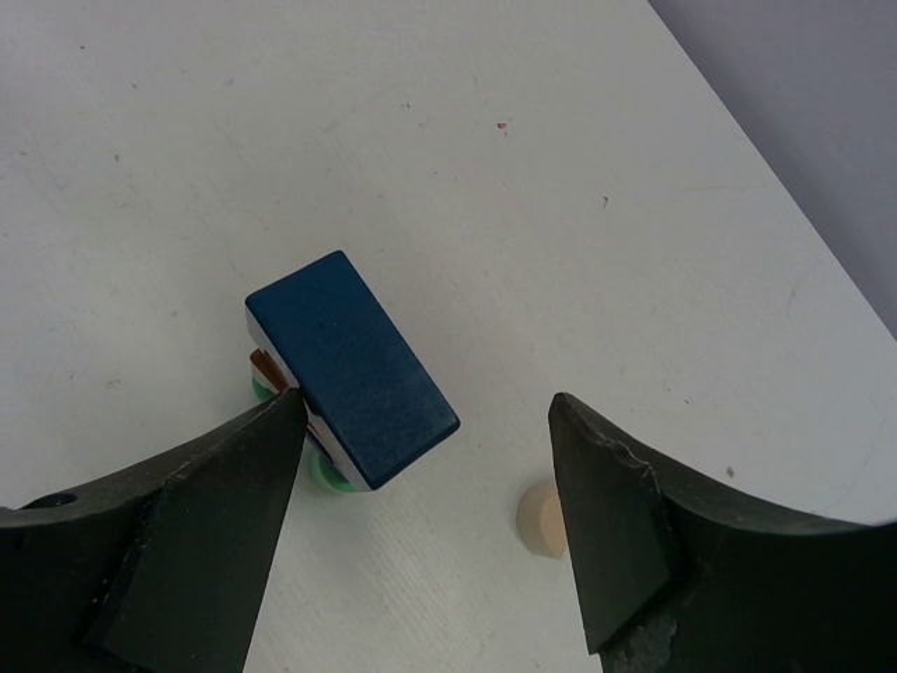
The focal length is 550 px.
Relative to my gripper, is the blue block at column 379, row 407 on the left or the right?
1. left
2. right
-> 1
